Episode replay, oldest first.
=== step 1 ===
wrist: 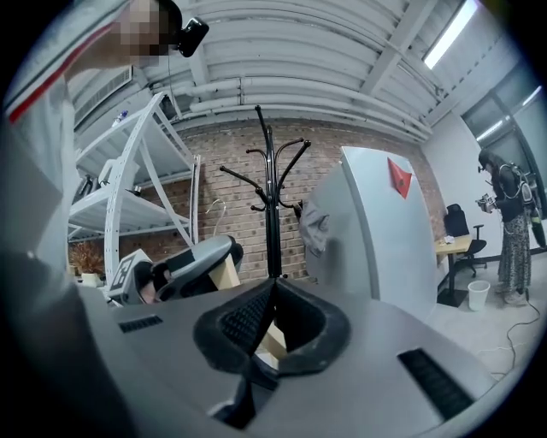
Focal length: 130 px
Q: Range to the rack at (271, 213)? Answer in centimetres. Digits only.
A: 47.3
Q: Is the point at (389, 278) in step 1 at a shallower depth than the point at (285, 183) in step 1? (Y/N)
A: Y
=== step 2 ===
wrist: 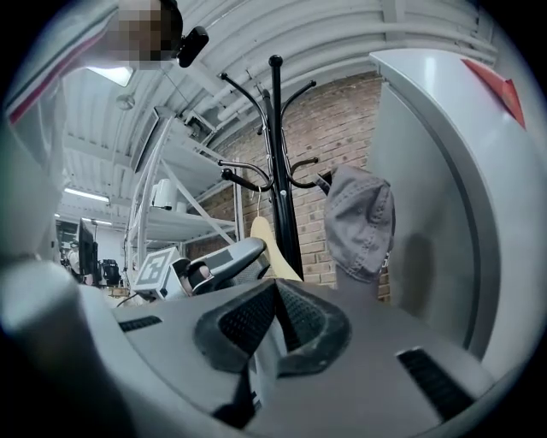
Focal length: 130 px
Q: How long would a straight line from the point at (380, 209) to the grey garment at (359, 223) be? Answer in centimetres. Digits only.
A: 4.0
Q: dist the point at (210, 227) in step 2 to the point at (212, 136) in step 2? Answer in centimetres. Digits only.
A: 110.1
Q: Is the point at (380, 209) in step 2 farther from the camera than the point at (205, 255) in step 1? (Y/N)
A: Y
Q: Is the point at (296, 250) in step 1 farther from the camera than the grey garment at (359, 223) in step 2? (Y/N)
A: Y
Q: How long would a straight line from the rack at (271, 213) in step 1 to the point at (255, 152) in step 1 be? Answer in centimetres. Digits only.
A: 87.2
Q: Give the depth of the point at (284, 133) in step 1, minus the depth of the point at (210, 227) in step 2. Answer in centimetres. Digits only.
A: 28.0
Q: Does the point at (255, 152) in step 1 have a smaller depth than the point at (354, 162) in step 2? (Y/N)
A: N
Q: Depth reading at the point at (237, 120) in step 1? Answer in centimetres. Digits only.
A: 119.1
